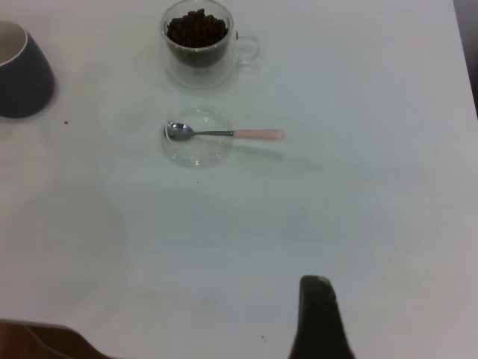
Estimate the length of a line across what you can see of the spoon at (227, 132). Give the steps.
Physical span ≈ 14.2 cm
Edge pixels: (166, 132), (282, 132)
Span in the image = 282 - 166 = 116 px
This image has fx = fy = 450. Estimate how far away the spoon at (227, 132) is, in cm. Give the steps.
Depth = focal length × physical span / span in the image = 450 × 14.2 / 116 = 55.1 cm
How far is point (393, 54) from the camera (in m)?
0.626
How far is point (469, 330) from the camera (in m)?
0.448
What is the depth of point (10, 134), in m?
0.561
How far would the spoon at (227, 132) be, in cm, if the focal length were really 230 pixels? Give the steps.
Depth = focal length × physical span / span in the image = 230 × 14.2 / 116 = 28.2 cm
